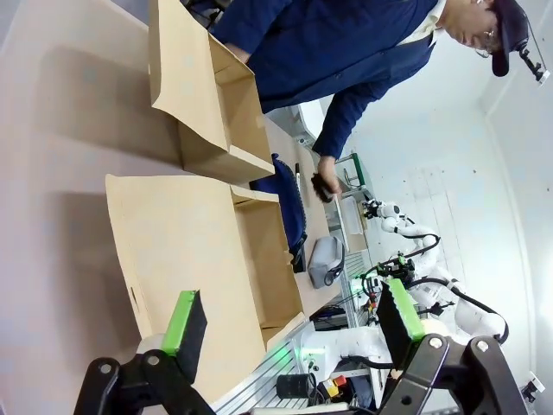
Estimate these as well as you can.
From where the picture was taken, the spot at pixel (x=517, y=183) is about 116.1 in away.
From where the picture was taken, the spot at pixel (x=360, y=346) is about 40.6 in away.
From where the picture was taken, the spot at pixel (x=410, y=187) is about 142.6 in away.
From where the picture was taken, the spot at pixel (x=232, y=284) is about 15.0 in away.
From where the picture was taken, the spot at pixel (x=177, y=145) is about 19.1 in away.
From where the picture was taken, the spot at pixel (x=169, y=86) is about 11.3 in away.
